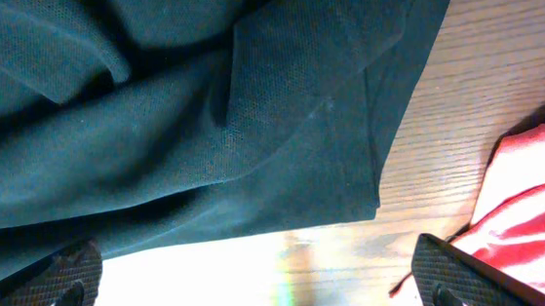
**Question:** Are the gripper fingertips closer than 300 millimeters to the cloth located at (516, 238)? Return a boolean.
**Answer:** True

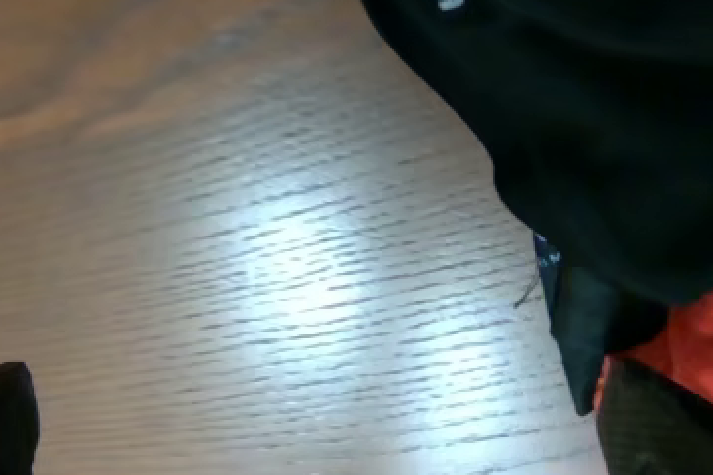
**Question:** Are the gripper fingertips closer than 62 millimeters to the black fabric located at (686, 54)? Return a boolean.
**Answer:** False

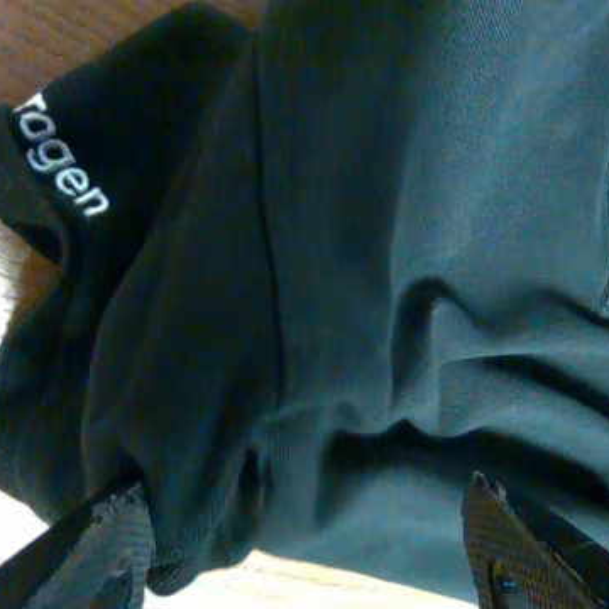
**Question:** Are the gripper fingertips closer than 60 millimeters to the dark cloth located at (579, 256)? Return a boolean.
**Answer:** False

